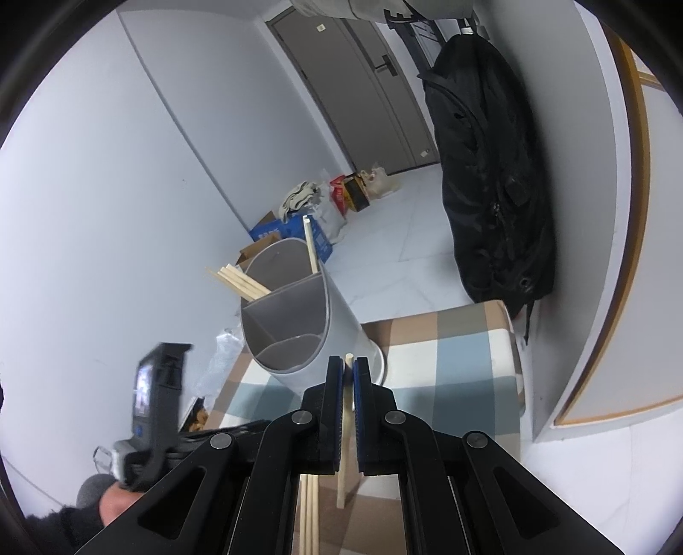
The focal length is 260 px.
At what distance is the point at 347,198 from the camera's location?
187.1 cm

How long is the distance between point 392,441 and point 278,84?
8.207 ft

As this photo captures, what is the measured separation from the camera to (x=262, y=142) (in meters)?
1.509

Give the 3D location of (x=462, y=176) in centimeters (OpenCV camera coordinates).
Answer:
(13.4, -14.3, 26.8)

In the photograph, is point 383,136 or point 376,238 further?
point 383,136

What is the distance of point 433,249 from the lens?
1175 millimetres

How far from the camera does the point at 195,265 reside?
42.82 inches

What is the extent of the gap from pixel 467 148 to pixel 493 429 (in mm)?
288

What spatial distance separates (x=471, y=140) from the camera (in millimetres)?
227

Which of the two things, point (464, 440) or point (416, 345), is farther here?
point (416, 345)

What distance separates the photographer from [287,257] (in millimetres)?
276

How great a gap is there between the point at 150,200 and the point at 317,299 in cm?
115.0

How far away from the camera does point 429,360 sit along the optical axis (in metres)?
0.291

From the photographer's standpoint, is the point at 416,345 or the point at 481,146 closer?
the point at 481,146

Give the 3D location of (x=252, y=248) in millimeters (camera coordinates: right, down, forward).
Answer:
(-506, -253, 1299)

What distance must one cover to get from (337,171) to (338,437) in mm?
2556

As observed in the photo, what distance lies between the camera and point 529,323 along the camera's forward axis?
20.91 inches

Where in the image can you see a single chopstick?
(347,427)
